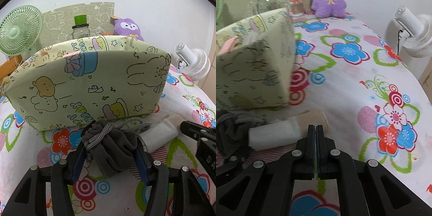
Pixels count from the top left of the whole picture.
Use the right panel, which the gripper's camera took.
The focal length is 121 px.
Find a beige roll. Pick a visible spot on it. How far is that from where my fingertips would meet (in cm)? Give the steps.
Where the fingertips would meet: pixel (315, 131), depth: about 12.9 cm
Beige roll: pixel (313, 119), depth: about 13.6 cm
Ahead = object depth - fingertip depth = 13.6 - 12.9 = 0.7 cm
Right of the fingertips: about -0.2 cm
Down from the fingertips: about -1.3 cm
Distance = sqrt(ahead^2 + right^2 + down^2) = sqrt(0.7^2 + (-0.2)^2 + (-1.3)^2) = 1.5 cm
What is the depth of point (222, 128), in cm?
11.3
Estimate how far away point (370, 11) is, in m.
0.472
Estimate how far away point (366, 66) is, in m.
0.201
